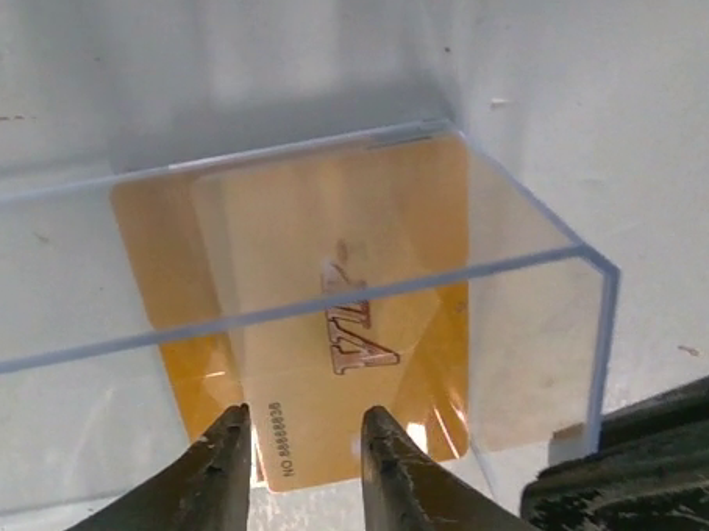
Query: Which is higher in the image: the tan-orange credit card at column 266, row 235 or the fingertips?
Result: the tan-orange credit card at column 266, row 235
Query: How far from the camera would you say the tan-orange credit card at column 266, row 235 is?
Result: 140 millimeters
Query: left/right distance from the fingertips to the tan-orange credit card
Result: 8 millimeters left
